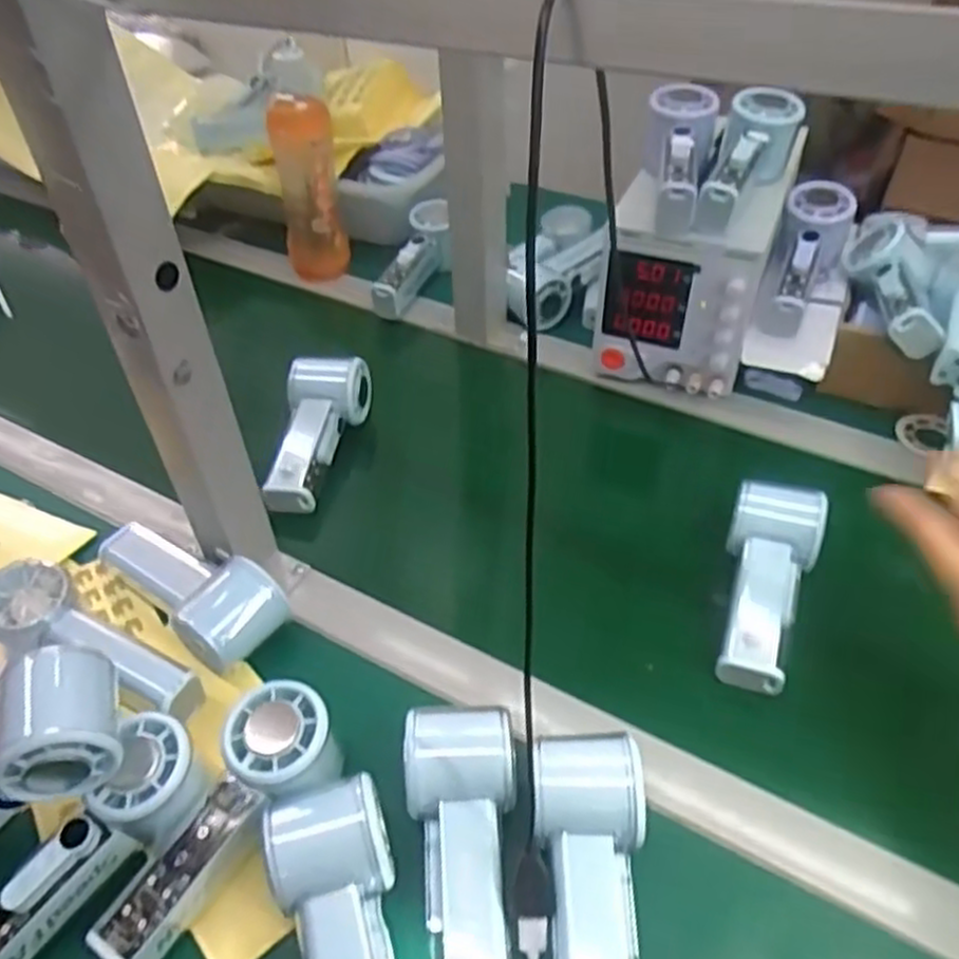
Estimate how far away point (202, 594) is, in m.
0.516
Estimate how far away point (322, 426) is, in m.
0.628
